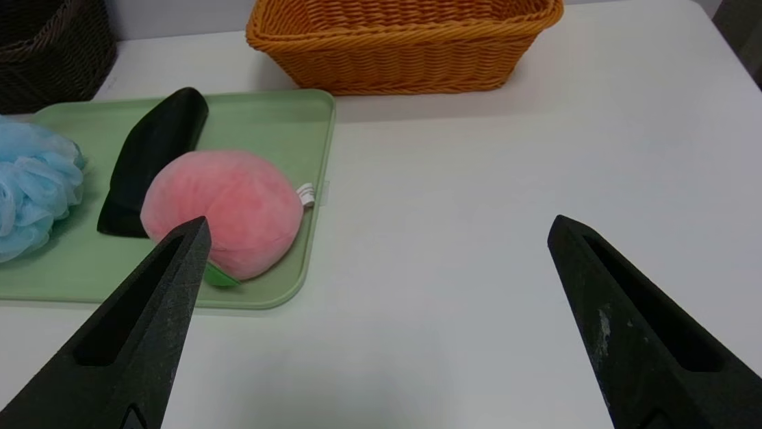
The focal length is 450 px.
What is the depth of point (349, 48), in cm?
40.5
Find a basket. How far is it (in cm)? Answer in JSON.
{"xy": [352, 46], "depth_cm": 40.0}
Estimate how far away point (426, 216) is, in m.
0.373
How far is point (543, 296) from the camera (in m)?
0.318
